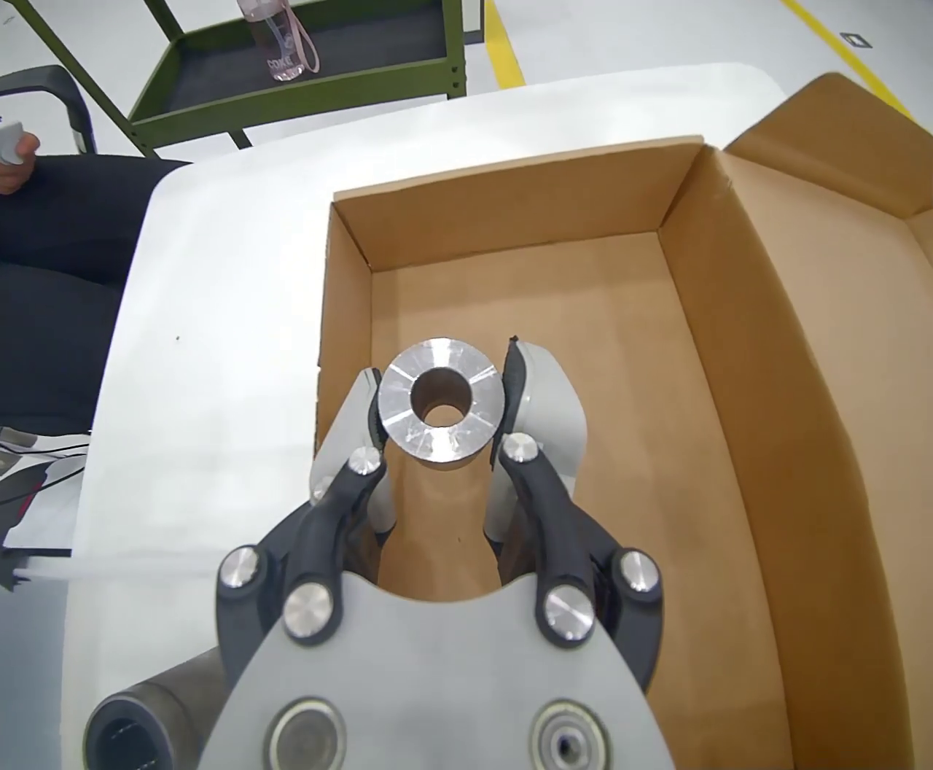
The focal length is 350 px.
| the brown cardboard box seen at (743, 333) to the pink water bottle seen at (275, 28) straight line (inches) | 34.7 |
